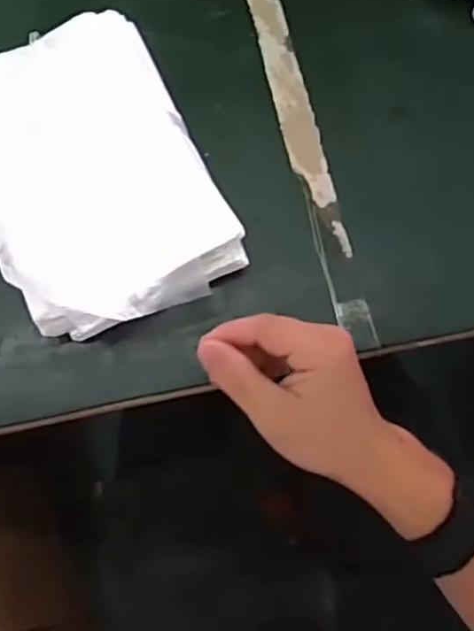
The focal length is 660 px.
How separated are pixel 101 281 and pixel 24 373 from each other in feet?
0.308

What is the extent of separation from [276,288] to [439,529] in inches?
7.32

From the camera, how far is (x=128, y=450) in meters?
0.747

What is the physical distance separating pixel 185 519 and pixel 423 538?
0.363 metres

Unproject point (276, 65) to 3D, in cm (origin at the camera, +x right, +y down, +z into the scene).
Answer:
(3.3, -20.3, 51.9)

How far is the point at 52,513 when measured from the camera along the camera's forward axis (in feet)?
2.474

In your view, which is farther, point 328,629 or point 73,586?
point 73,586

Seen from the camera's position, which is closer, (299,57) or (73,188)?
(73,188)

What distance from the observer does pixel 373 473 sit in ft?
1.333

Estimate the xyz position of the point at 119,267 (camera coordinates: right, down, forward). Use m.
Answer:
(-0.081, -0.033, 0.451)

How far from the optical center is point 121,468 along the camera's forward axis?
0.749 meters

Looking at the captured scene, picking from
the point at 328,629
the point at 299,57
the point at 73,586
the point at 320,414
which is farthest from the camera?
the point at 73,586

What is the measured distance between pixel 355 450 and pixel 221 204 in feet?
0.603

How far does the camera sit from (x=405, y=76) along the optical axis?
0.520 m

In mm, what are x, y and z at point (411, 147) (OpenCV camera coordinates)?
(135, -131, 507)

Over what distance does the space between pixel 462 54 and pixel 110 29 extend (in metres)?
0.296

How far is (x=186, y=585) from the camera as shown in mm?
720

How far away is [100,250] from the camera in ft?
1.493

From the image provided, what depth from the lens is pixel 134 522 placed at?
0.740 metres

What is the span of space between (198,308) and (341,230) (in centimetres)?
12.2

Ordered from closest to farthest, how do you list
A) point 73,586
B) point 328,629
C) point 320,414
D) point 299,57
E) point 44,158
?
point 320,414 < point 44,158 < point 299,57 < point 328,629 < point 73,586

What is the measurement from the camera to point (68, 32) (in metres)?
0.478

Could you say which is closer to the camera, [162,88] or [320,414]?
[320,414]
